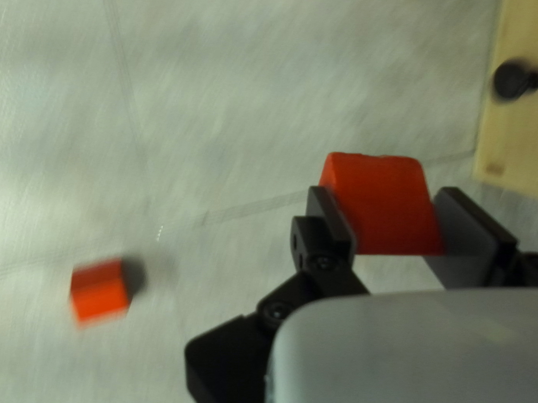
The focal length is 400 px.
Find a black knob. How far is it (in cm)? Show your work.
Position in the image: (516, 80)
Opposite edges: (507, 60), (523, 95)
Size in the image = sqrt((523 - 507)^2 + (95 - 60)^2) = 38 px
Physical size ≈ 2.9 cm
Depth = focal length * physical size / size in the image = 400 * 2.9 / 38 = 30.5 cm
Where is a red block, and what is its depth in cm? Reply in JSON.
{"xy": [380, 190], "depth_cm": 15.4}
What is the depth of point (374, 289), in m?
0.39
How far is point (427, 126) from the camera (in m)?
0.35
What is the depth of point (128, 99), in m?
0.30
